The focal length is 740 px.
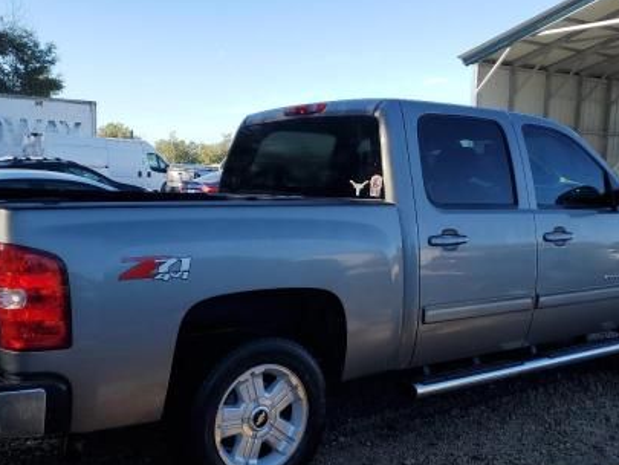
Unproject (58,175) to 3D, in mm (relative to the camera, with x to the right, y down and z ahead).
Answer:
(-2727, -619, 8104)

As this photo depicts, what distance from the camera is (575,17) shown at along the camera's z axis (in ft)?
63.9

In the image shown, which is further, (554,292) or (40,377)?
(554,292)

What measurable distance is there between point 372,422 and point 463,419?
1.94 feet

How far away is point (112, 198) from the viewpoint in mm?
3980

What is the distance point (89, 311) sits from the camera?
2.79 m

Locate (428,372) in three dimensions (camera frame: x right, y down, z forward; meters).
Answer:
(0.69, 0.81, 4.24)

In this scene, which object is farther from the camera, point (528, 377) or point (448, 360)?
point (528, 377)

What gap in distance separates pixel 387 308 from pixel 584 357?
5.98ft

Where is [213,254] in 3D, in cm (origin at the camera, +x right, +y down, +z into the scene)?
(-41, 9, 313)

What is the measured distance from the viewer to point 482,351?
172 inches

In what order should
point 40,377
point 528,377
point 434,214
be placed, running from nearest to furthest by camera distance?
point 40,377 → point 434,214 → point 528,377

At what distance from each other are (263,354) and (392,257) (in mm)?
853

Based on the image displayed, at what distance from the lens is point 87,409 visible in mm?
2886

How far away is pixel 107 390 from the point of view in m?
2.91

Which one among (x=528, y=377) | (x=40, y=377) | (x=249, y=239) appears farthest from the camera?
(x=528, y=377)

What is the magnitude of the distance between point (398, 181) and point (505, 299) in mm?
1018

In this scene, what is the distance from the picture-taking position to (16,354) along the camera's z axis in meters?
2.73

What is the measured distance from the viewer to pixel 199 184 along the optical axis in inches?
800

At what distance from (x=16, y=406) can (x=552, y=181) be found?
3.55 metres

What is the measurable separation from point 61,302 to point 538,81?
903 inches

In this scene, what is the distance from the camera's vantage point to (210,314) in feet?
10.7

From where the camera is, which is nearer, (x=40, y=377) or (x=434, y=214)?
(x=40, y=377)
